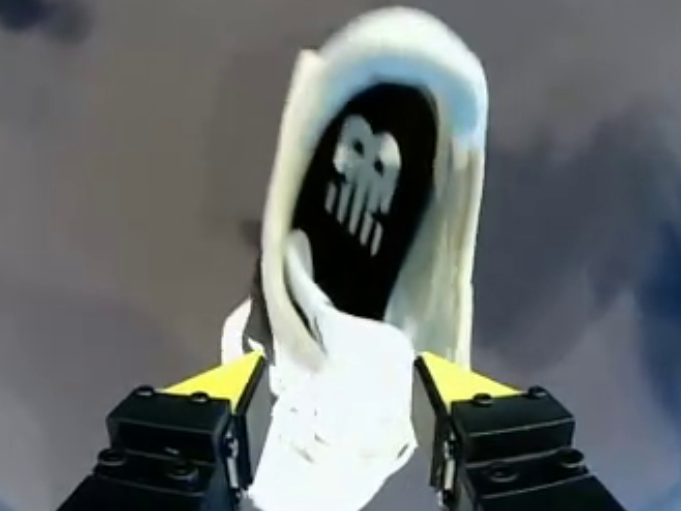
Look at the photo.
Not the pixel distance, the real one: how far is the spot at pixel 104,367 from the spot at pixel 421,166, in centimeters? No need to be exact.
24 cm
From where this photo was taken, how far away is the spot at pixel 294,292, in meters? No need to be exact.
0.15 m
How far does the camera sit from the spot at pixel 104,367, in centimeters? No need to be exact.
26 cm
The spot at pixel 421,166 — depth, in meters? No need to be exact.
0.19 m
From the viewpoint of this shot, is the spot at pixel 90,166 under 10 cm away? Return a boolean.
false
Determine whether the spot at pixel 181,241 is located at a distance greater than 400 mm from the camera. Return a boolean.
false
